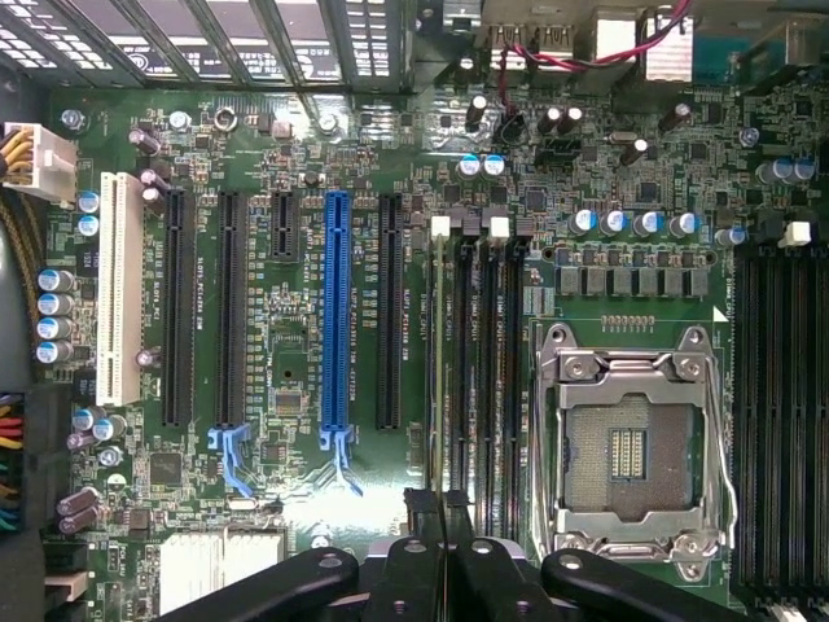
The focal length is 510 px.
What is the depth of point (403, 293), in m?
0.204
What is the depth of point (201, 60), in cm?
18.3
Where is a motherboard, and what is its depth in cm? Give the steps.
Pixel: (435, 290)
Edges: (39, 356), (732, 350)
Apparent span = √((732 − 39)² + (356 − 350)²) = 693 px
Actual span ≈ 27.3 cm
Depth = focal length × actual span ÷ apparent span = 510 × 27.3 ÷ 693 = 20.1 cm
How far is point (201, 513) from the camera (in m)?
0.201
